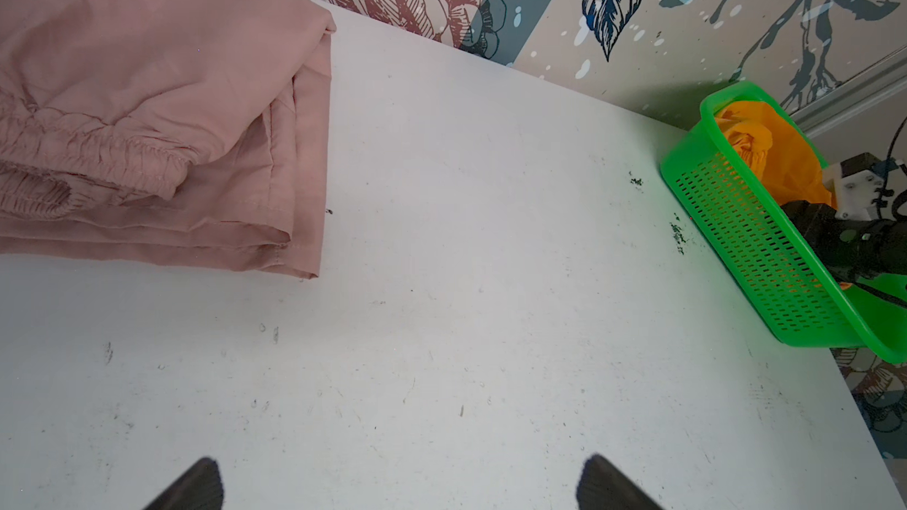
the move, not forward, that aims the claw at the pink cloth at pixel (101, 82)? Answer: left by 19.3 centimetres, then up by 7.6 centimetres
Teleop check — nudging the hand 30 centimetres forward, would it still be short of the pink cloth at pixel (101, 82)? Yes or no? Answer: no
